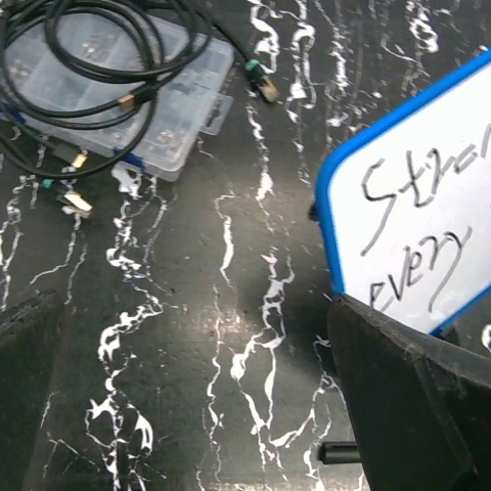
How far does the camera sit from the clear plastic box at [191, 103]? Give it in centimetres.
approximately 38.4 cm
